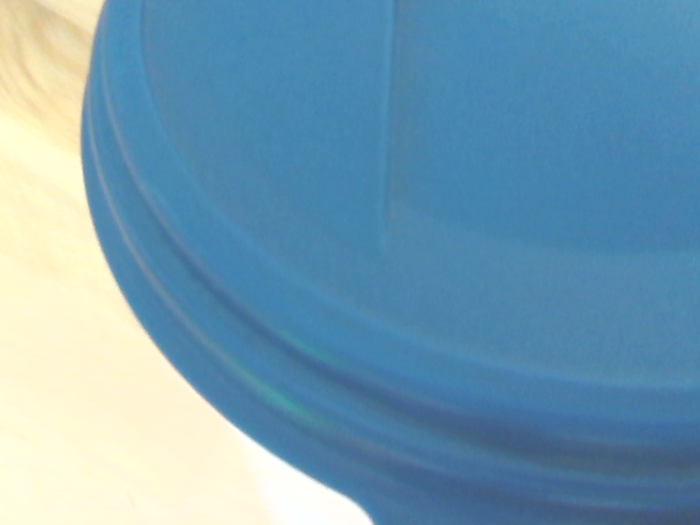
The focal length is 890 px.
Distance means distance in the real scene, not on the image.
[request] Let me check the distance from the point at <135, 458> to the point at <3, 338>. Reply in plain English.
[reply] Taking depth into account, the point at <135, 458> and the point at <3, 338> are 73 mm apart.
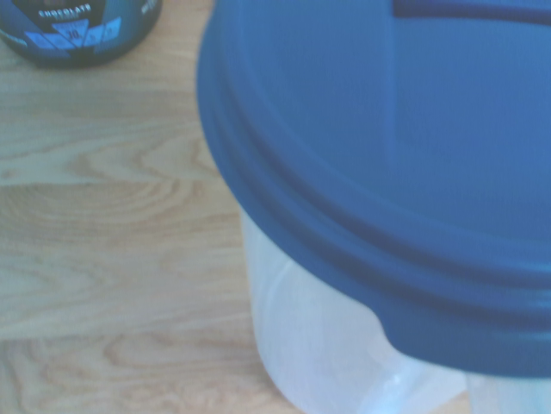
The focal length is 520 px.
[request] Let me check the distance from the point at <177, 110> to the point at <114, 172>. Reply in plain English.
[reply] Taking depth into account, the point at <177, 110> and the point at <114, 172> are 62 mm apart.
